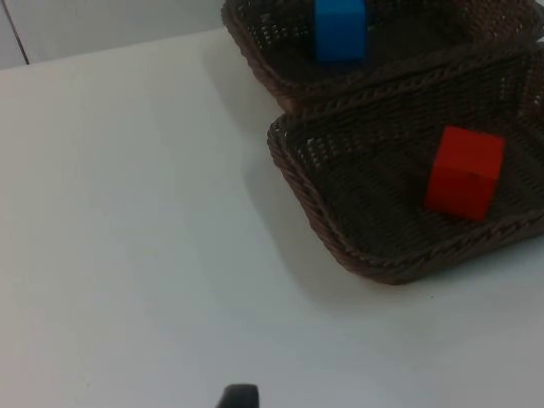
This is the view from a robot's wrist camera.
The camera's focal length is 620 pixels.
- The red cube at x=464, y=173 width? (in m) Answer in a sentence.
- To grasp the red cube at x=464, y=173, the gripper must open about 0.048 m.
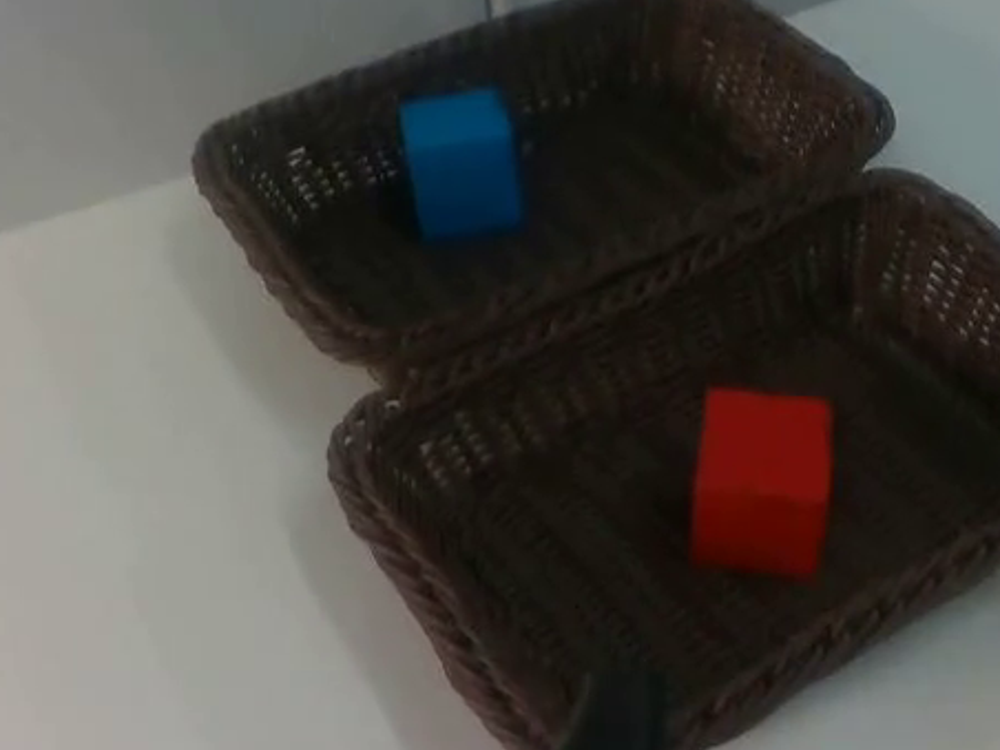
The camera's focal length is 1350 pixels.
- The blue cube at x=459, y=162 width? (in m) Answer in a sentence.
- To grasp the blue cube at x=459, y=162, the gripper must open about 0.051 m.
